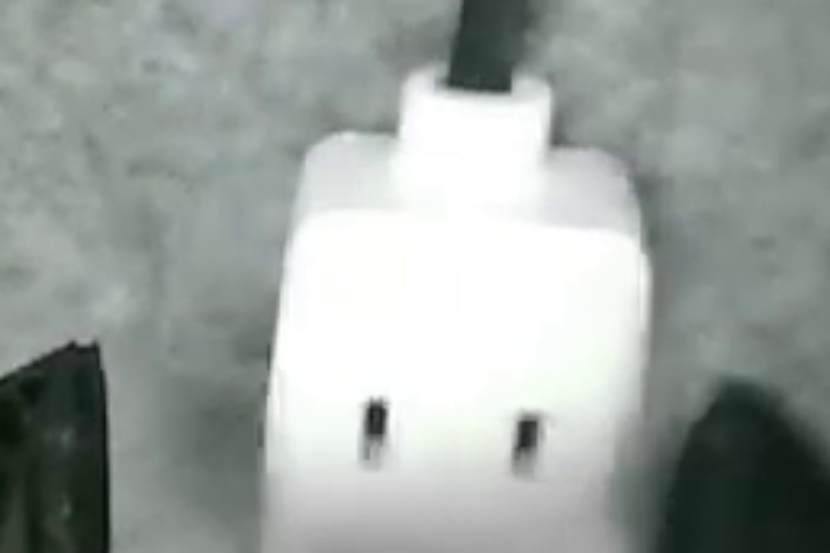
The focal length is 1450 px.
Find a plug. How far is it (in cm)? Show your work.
Position in the image: (455, 387)
Edges: (265, 490), (614, 520)
Apparent size = √((614 - 265)² + (520 - 490)²) = 350 px
True size ≈ 2.8 cm
Distance from the camera = focal length × true size / apparent size = 1450 × 2.8 / 350 = 11.6 cm
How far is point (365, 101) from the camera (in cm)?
12.4
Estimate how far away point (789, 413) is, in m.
0.134
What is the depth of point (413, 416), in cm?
11.5
